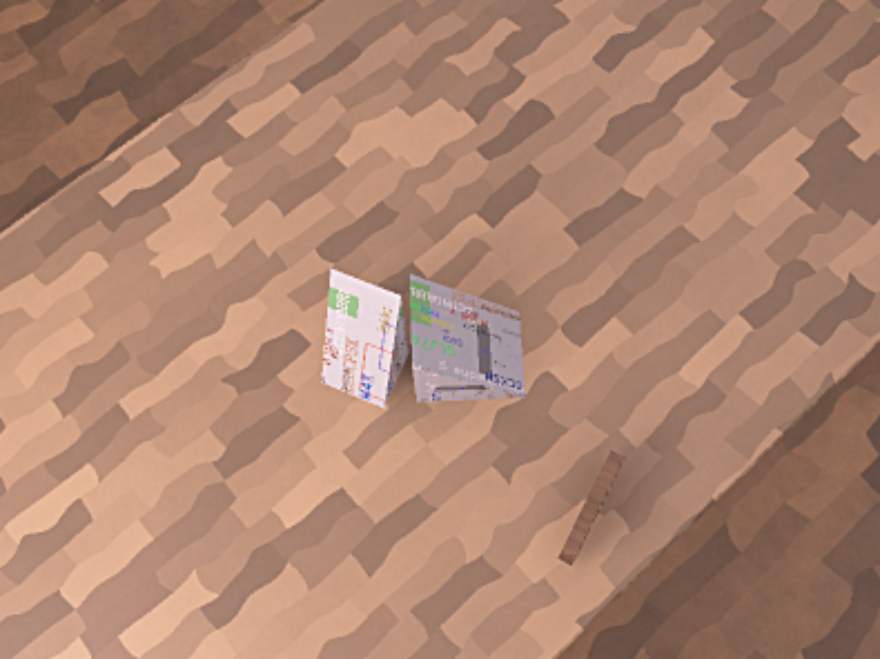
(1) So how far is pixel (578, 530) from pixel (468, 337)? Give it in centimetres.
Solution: 16.4 centimetres.
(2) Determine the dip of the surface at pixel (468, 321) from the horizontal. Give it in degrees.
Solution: 46 degrees.
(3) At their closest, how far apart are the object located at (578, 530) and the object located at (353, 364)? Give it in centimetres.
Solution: 17.2 centimetres.
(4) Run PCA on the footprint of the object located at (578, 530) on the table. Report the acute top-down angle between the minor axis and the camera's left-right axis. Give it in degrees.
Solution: 32 degrees.
